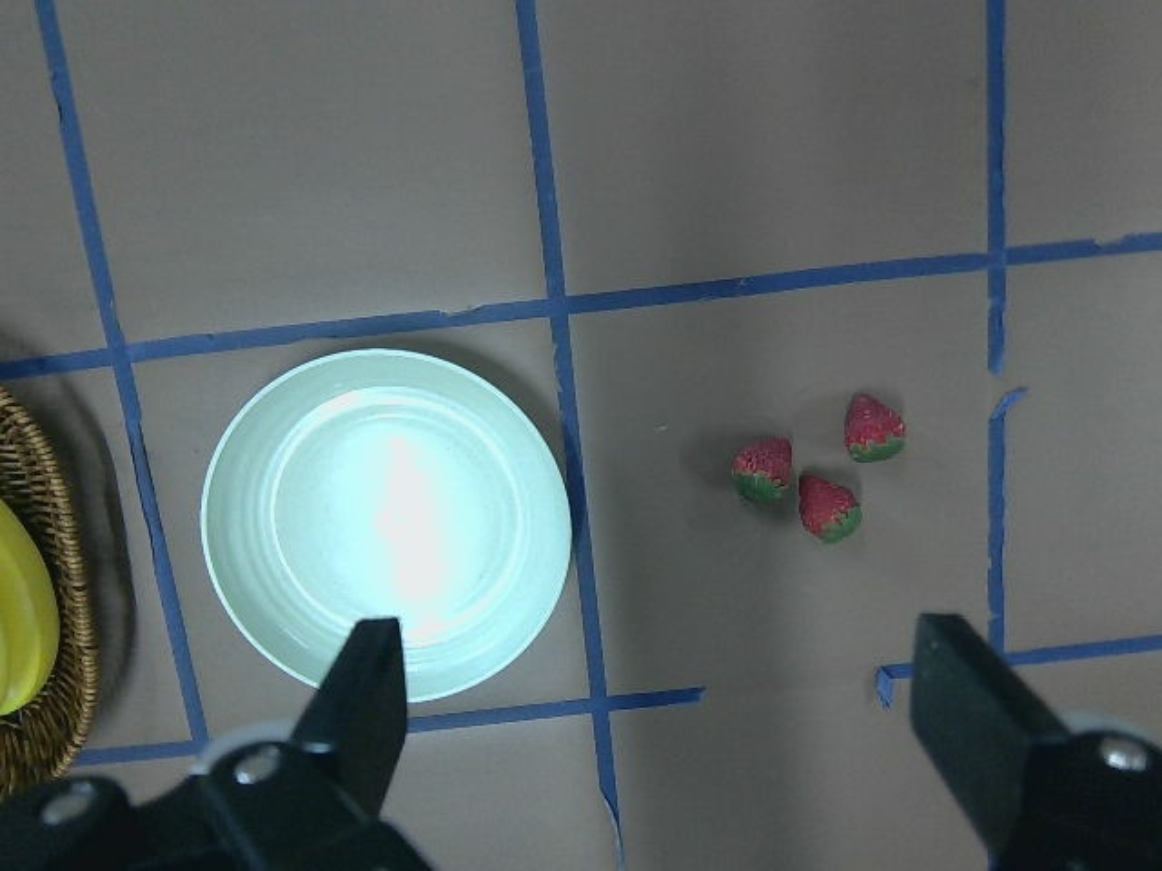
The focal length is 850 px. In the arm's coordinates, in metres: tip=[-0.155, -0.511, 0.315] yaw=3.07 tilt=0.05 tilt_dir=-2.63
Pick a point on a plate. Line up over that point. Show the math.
Plate: pixel (382, 485)
Going straight down, the gripper lands at: (605, 403)
Offset right in the image ≈ -0.123 m
Offset up in the image ≈ -0.042 m
Image right, in the arm's axes = (cos(yaw), sin(yaw)) = (cos(3.07), sin(3.07)) = (-0.997, 0.072)
Image up, in the arm's axes = (-sin(yaw), cos(yaw)) = (-0.072, -0.997)
Move = offset right * image right + offset up * image up = -0.123 * (-0.997, 0.072) + (-0.042) * (-0.072, -0.997) = (0.126, 0.033) m
Target = tip + move = (-0.155, -0.511) + (0.126, 0.033) = (-0.029, -0.478) m
Length of the move = sqrt(0.126^2 + 0.033^2) = 0.130 m
Lined up before the move (within 0.02 m)? 0.130 >= 0.02, so no
